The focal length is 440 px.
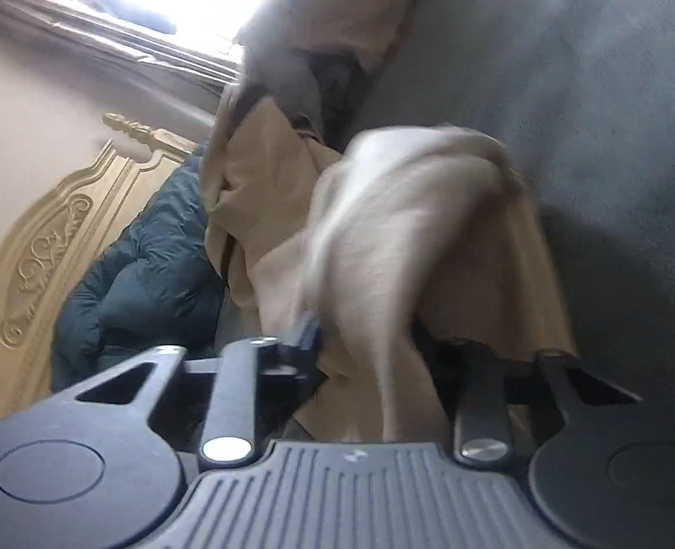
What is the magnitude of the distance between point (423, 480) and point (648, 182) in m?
0.140

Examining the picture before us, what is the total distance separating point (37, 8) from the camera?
195.4cm

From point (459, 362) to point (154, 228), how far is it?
1.274 metres

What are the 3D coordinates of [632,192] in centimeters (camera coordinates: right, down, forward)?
(11.1, -2.9, 13.6)

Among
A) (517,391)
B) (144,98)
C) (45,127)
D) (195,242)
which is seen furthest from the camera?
(144,98)

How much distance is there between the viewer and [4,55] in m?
1.986

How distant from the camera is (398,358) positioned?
0.320ft

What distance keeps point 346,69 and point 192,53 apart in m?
2.144

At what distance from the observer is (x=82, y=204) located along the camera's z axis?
65.26 inches

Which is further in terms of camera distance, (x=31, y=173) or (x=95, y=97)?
(x=95, y=97)

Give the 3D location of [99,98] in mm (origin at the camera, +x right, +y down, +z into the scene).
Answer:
(-1465, -1024, 2206)

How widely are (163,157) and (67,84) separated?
96.9 cm

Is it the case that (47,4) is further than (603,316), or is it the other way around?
(47,4)

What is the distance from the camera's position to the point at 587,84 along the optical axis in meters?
0.169

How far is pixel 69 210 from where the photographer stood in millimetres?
1604

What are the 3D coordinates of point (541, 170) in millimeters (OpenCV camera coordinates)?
(98, -49, 190)

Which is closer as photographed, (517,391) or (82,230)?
(517,391)

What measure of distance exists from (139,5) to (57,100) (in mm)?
806

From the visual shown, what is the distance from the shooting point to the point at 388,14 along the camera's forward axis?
0.519m

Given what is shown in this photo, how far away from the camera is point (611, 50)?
0.156 metres

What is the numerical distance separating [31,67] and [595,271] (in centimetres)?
310.7

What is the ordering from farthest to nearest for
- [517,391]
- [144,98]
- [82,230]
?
[144,98] → [82,230] → [517,391]

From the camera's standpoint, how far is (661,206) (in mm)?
122
